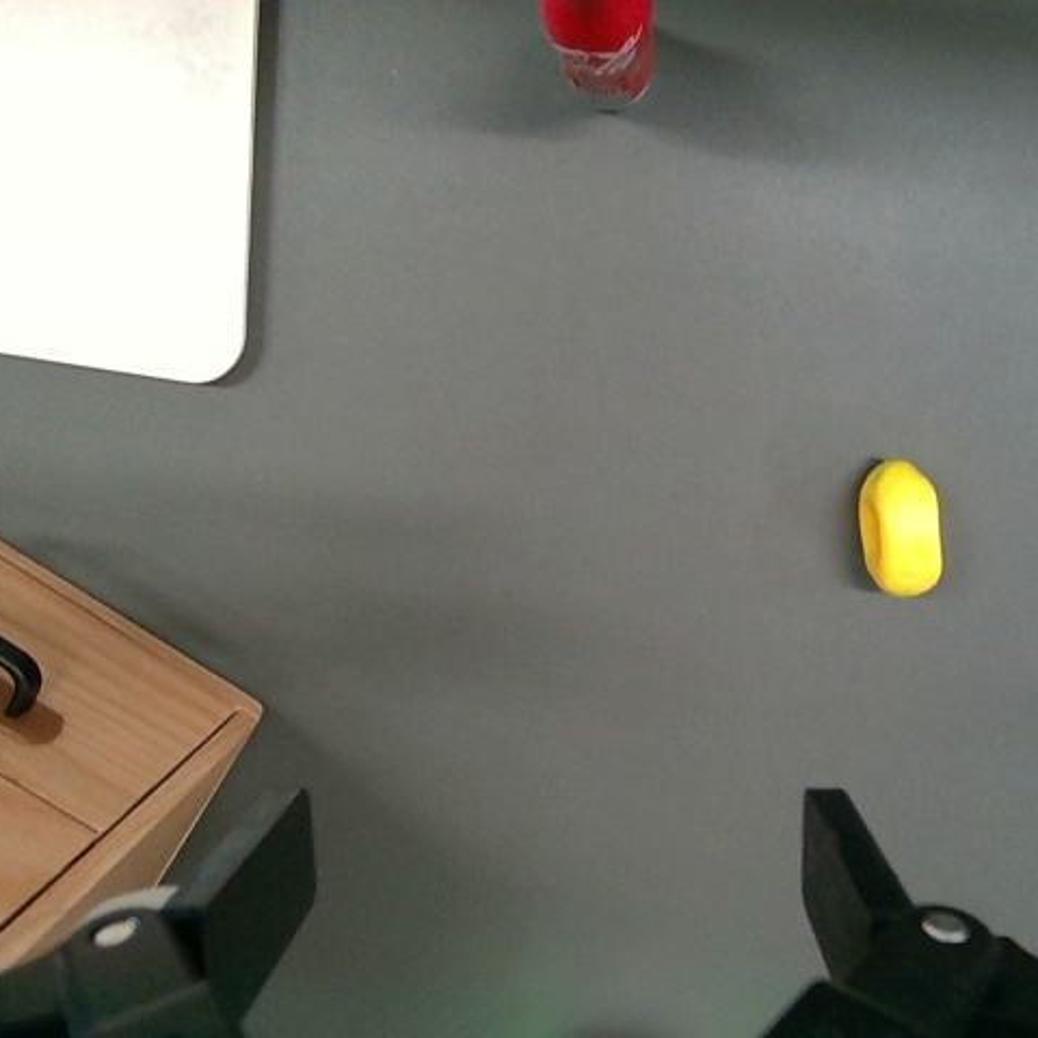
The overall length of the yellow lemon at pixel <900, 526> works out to 0.085 metres.
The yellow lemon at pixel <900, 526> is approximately 0.049 metres in width.
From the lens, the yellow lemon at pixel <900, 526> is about 0.497 metres away.
